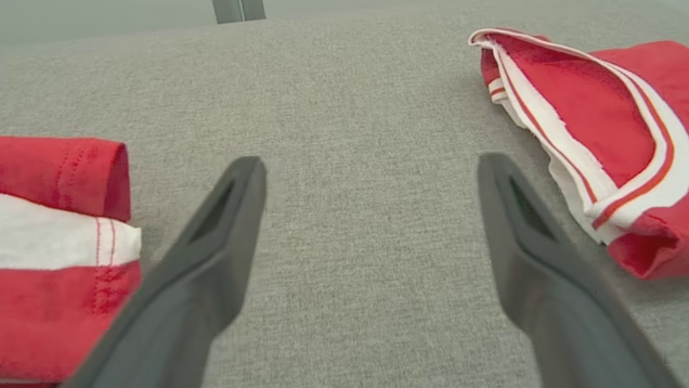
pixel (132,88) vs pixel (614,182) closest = Pixel (614,182).
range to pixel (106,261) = 21.6 cm.
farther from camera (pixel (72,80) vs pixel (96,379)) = Pixel (72,80).
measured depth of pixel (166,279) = 8.1 cm.
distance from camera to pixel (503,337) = 21.4 cm.
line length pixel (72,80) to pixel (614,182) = 35.9 cm.
